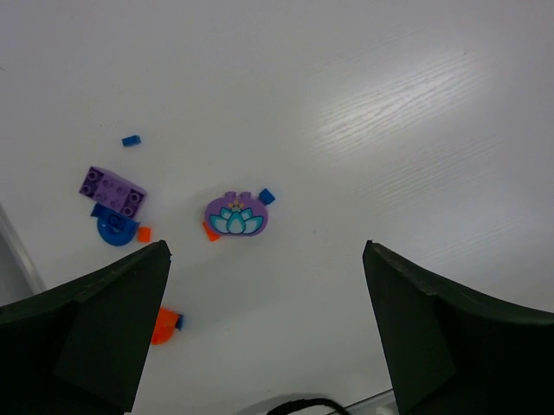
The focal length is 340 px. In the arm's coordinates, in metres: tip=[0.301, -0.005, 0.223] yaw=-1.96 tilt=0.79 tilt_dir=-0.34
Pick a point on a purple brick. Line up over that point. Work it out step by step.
Purple brick: pixel (106, 188)
Where the gripper would land: (283, 209)
Error right in the picture ≈ -0.180 m
Error up in the picture ≈ 0.026 m
Picture right, in the arm's axes = (cos(yaw), sin(yaw)) = (cos(-1.96), sin(-1.96)) = (-0.379, -0.925)
Picture up, in the arm's axes = (-sin(yaw), cos(yaw)) = (0.925, -0.379)
Move = error right × picture right + error up × picture up = -0.180 × (-0.379, -0.925) + 0.026 × (0.925, -0.379) = (0.092, 0.157) m
Goal = tip + move = (0.301, -0.005) + (0.092, 0.157) = (0.393, 0.152) m
Distance to move = √(0.092² + 0.157²) = 0.182 m
Lined up before moving (within 0.02 m)? 0.182 ≥ 0.02, so no
